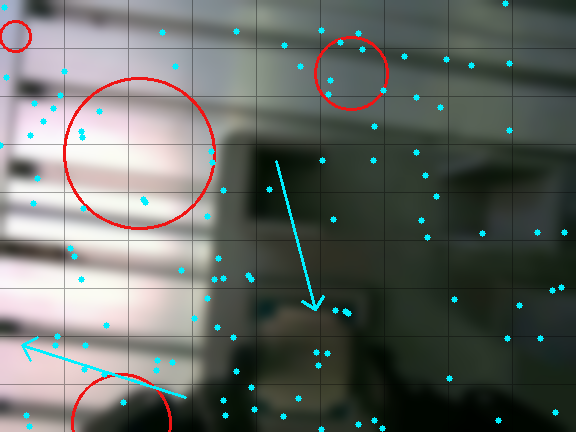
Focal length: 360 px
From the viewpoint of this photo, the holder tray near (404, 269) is 17.4 centimetres away.
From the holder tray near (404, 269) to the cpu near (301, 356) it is 6.5 centimetres.
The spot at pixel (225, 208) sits 17.1 centimetres from the camera.
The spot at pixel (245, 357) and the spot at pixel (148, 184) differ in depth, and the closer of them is the spot at pixel (245, 357).
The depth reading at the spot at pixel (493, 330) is 17.6 centimetres.
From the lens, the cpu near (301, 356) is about 15.8 centimetres away.
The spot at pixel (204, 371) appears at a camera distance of 17.2 centimetres.
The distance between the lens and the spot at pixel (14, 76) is 17.5 centimetres.
